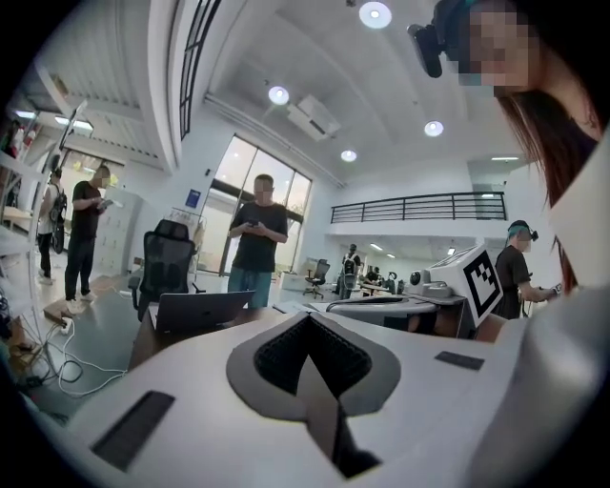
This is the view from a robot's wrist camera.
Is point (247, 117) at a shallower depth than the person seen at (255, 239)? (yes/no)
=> no
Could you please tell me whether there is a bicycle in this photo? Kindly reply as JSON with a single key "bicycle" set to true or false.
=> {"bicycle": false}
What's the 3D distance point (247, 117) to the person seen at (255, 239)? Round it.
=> Just about 4.4 m.
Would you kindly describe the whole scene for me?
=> A fisheye camera looks out over a pale gripper with dark pads into a large white room with tall windows, round ceiling lights and a railed upper level. Several people are standing about, many in dark tops, and a person with long hair and a head-mounted device is close by on the right. There is also a laptop, a black office chair, some loose cables on the left and a black-and-white square marker on the right.
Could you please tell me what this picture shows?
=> It is a wide-angle view from a gripper in a bright, high-ceilinged indoor workspace, with several people standing around and a laptop nearby.
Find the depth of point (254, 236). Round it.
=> I'd say 1.2 m.
